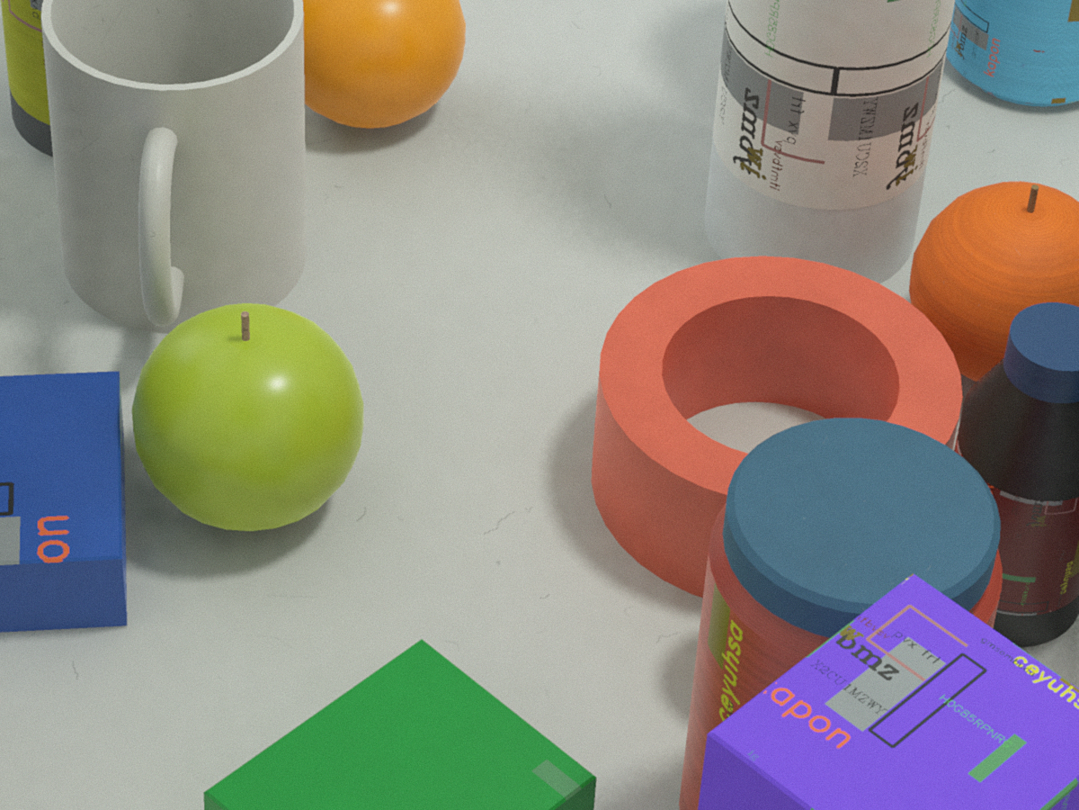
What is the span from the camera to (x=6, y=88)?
113.4 centimetres

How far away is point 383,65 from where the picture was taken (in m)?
1.08

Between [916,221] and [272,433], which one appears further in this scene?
[916,221]

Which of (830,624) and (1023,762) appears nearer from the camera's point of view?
(1023,762)

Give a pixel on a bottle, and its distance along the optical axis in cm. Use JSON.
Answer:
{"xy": [1031, 470], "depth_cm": 90.0}

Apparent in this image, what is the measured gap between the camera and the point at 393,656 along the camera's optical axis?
93.8 cm

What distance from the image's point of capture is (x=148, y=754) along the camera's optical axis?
90.6cm

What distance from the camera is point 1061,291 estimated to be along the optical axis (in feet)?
3.26

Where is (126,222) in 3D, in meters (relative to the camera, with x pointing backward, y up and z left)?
(-1.009, 0.060, 0.137)

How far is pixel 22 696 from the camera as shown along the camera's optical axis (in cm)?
92.0

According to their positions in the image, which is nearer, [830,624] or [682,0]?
[830,624]

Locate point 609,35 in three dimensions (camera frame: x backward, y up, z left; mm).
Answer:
(-1174, 143, -27)

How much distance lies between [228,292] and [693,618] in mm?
202

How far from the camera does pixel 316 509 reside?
3.165 feet

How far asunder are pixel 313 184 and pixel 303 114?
78 millimetres

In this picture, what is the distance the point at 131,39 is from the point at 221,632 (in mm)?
228

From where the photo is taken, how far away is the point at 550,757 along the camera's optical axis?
0.88 m

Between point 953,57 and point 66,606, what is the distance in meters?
0.42
